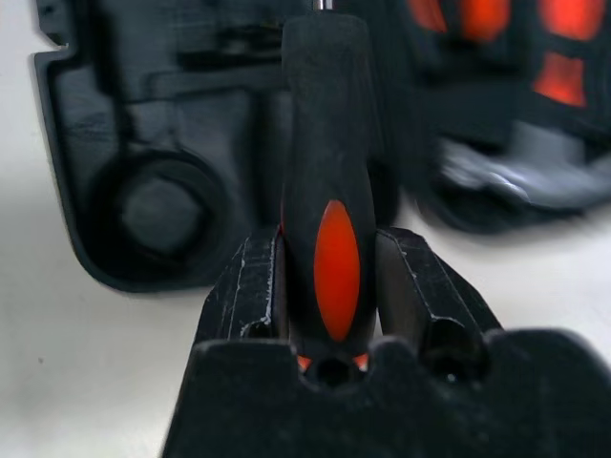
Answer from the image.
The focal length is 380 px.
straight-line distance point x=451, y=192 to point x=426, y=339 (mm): 119
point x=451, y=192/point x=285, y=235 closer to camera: point x=285, y=235
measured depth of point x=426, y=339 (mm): 64
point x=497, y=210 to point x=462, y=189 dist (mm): 18
